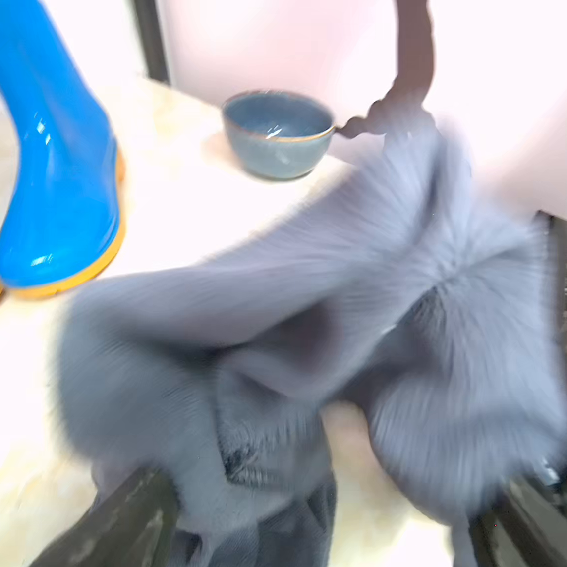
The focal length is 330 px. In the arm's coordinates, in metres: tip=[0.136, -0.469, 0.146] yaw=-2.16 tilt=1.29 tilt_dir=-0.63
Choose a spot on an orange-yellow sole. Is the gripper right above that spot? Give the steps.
Orange-yellow sole: at (51, 289)
Where the gripper would land: (286, 558)
Gap right in the picture ≈ -0.200 m
Gap up in the picture ≈ 0.157 m
Picture right, in the arm's axes = (cos(yaw), sin(yaw)) = (cos(-2.16), sin(-2.16)) = (-0.556, -0.831)
Picture up, in the arm's axes = (-sin(yaw), cos(yaw)) = (0.831, -0.556)
Move = gap right × picture right + gap up × picture up = -0.200 × (-0.556, -0.831) + 0.157 × (0.831, -0.556) = (0.242, 0.079) m
Target = tip + move = (0.136, -0.469) + (0.242, 0.079) = (0.378, -0.390) m
Distance to move = √(0.242² + 0.079²) = 0.255 m
Lined up (within 0.02 m)? 0.255 ≥ 0.02, so no
